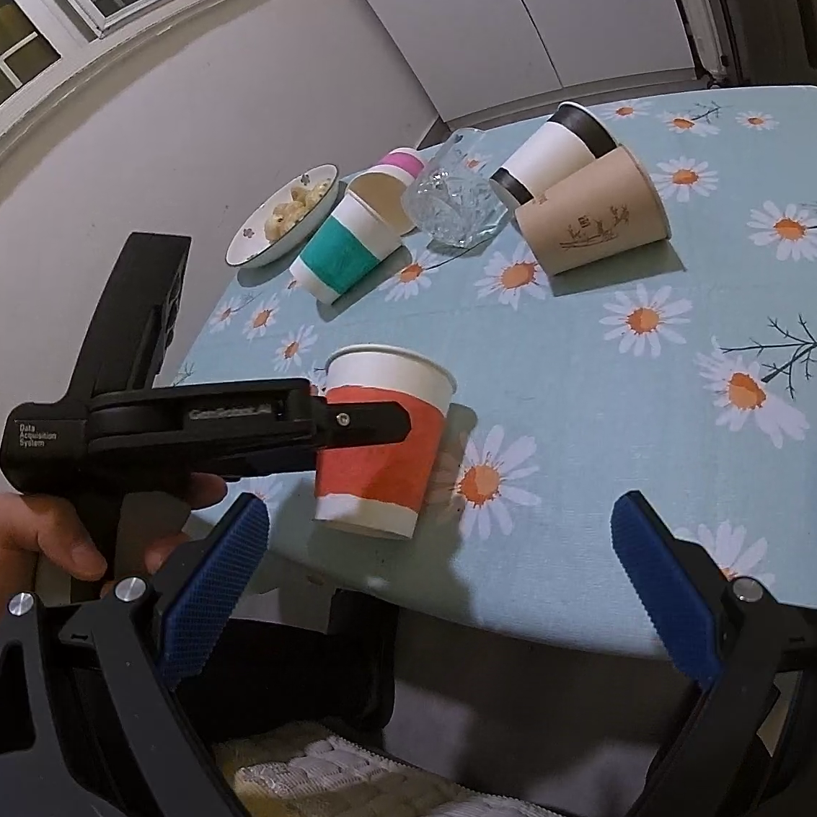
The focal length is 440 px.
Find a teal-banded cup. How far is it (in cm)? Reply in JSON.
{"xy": [355, 236], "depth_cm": 36.2}
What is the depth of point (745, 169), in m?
0.256
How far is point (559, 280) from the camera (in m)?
0.288
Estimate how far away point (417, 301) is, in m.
0.350
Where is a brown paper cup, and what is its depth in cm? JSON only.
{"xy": [604, 210], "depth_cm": 23.4}
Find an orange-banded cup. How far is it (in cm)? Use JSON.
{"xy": [368, 490], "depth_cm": 20.7}
